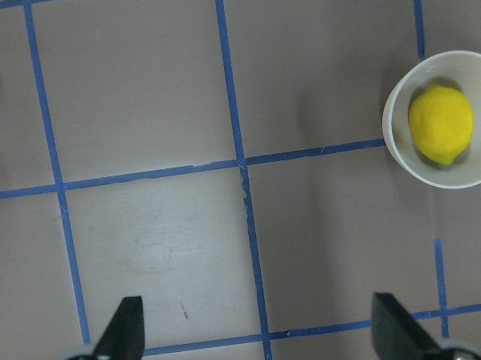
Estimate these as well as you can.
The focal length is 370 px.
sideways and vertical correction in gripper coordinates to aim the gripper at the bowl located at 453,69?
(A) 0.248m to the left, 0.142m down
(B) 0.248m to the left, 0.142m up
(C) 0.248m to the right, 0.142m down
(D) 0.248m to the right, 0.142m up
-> (D)
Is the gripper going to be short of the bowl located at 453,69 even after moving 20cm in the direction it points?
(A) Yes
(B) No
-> (A)
